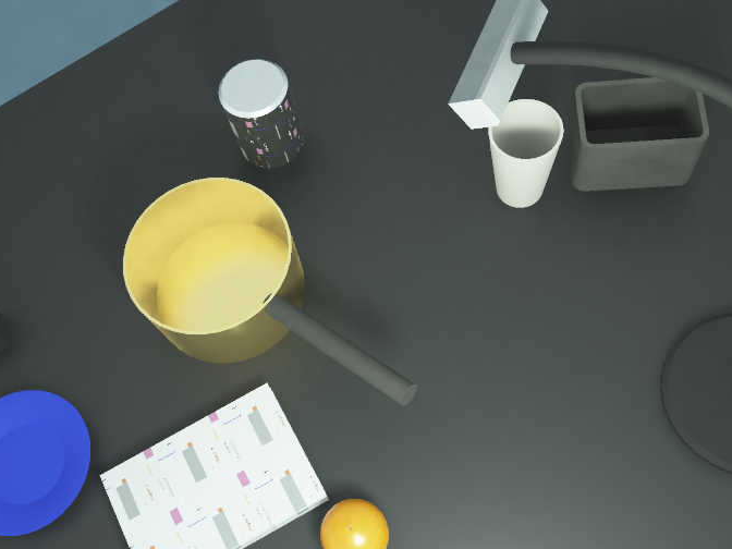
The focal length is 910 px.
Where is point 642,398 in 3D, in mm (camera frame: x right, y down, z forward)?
(264, 118, 883)

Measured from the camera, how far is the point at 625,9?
106.6 cm

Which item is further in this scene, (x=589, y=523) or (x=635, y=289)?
(x=635, y=289)

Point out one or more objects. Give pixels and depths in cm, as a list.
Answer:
- can (261, 112): 93.1 cm
- cup (524, 139): 95.0 cm
- plate (21, 463): 91.5 cm
- pot (227, 276): 97.6 cm

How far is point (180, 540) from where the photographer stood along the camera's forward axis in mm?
854

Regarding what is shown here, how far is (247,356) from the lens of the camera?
3.063ft

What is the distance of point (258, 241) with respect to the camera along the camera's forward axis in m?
0.989

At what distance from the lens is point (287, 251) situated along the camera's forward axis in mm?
981

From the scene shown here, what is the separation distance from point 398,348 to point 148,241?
281 mm

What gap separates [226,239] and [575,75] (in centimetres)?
43.4

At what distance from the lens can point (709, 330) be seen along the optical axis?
2.903ft

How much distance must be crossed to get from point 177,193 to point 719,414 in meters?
0.565

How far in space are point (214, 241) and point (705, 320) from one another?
1.676 feet

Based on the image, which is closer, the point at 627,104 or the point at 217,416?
the point at 217,416

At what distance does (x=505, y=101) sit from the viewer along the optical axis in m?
0.551

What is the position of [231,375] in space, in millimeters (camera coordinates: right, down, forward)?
(-139, 104, 935)

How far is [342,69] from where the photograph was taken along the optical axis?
3.526 feet
